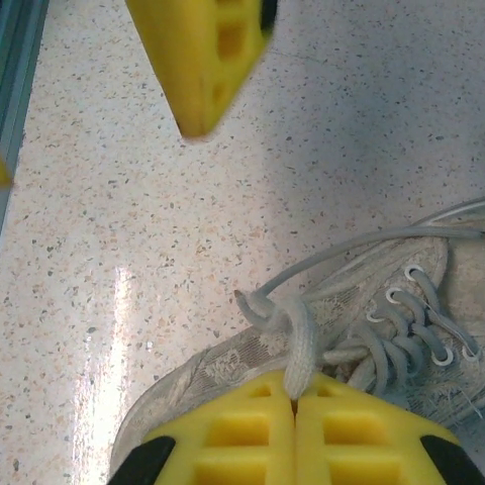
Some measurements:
### Operator question: is the shoe at pixel <438, 322> on the right of the gripper?
Yes.

### find the forward offset of the shoe at pixel <438, 322> from the fingertips along the gripper's pointing direction
[mm]
70 mm.

